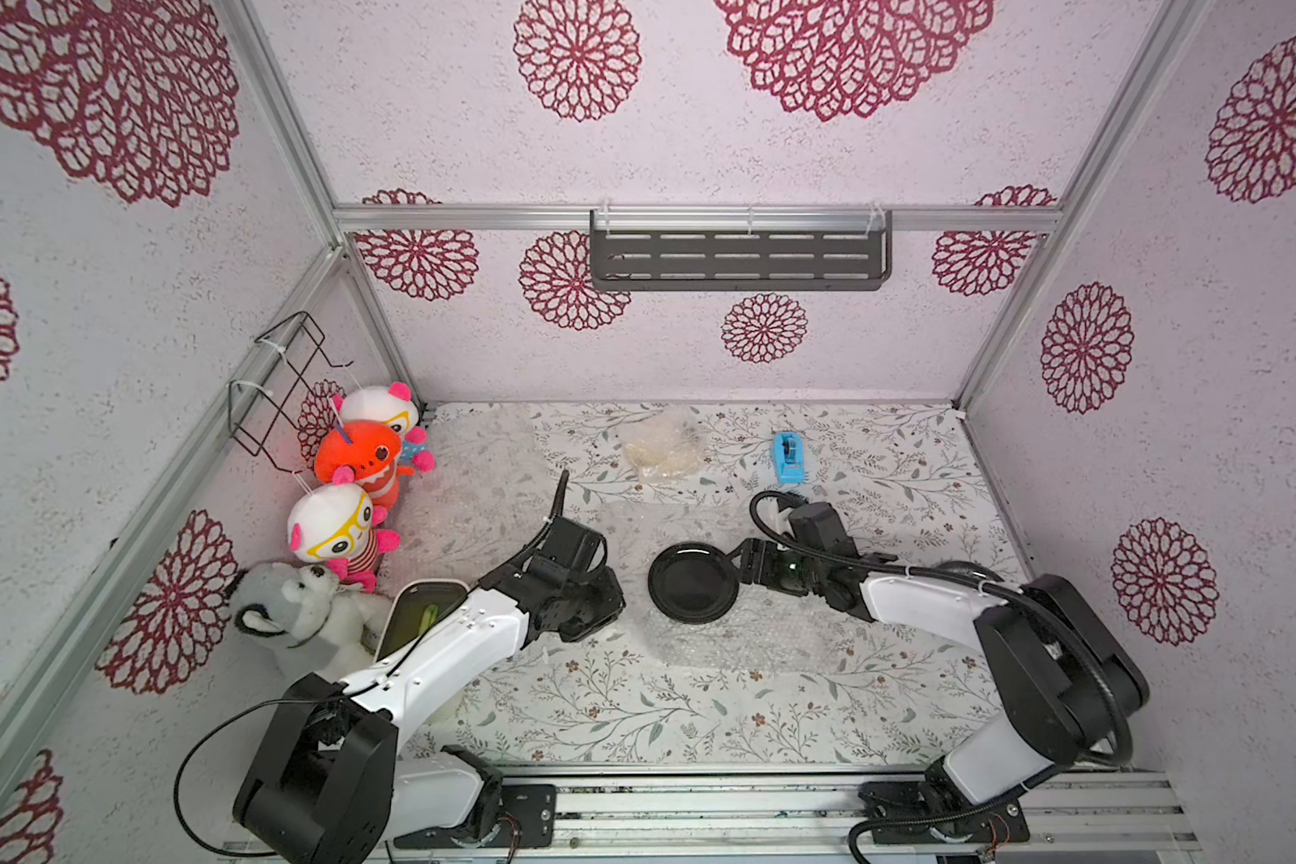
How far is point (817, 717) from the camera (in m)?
0.839
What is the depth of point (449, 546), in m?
1.021
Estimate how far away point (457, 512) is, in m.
1.070
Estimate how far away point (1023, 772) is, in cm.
55.8
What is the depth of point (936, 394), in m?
1.280
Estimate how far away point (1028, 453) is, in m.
1.089
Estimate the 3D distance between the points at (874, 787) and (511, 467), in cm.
80.4
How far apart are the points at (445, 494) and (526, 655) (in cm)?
36.6
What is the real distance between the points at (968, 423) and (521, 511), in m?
0.976
